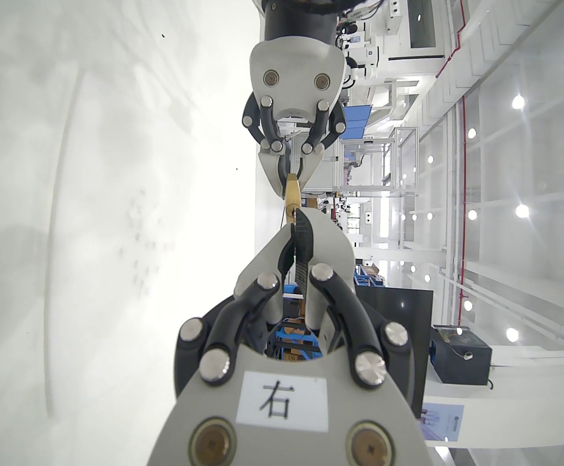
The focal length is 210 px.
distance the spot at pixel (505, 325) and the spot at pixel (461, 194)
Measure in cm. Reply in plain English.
Going straight from the spot at pixel (505, 325) to the spot at pixel (461, 194) covers 284.5 cm.
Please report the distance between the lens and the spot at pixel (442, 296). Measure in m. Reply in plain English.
The range from the camera to the spot at pixel (442, 296) is 4.910 m.
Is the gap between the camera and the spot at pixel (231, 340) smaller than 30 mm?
no
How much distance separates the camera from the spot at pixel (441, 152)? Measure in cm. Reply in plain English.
The spot at pixel (441, 152) is at a depth of 550.2 cm.
